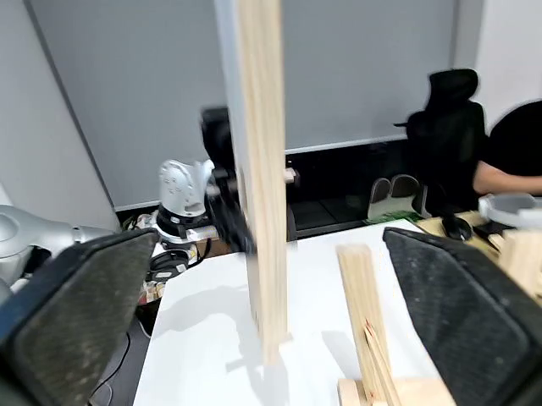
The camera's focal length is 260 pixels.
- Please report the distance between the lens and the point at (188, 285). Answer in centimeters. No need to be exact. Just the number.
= 61
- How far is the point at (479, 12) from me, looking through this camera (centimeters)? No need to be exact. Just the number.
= 109
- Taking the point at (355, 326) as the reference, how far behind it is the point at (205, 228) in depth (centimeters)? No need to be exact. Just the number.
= 5
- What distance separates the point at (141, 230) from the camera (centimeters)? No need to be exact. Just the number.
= 9
